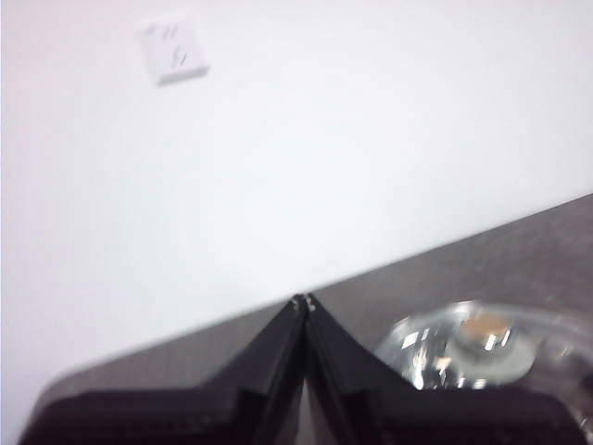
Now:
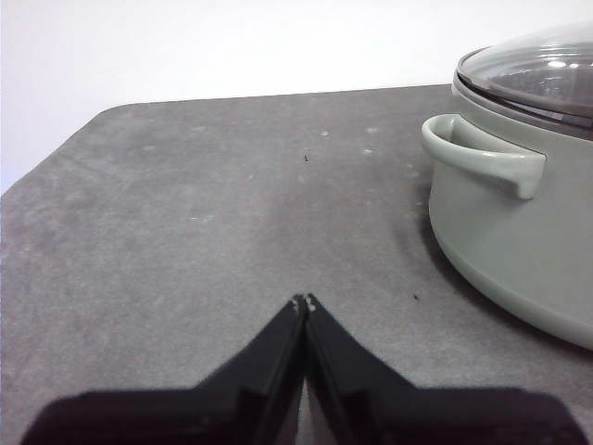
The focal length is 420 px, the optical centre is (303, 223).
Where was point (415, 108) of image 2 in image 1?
hidden
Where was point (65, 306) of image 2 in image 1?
out of view
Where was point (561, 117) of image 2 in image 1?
out of view
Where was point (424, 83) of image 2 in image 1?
[326, 280]
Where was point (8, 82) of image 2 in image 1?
out of view
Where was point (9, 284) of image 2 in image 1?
out of view
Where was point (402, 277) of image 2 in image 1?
out of view
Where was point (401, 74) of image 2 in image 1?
[306, 279]
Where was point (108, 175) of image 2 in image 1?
out of view
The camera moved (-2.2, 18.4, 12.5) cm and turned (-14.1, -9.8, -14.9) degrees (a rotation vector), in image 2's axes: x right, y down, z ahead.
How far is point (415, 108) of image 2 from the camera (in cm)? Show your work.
In image 1: hidden, so can't triangulate
Depth ≈ 64.2 cm
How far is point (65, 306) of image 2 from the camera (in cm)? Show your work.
In image 1: out of view, so can't triangulate
Depth ≈ 31.0 cm
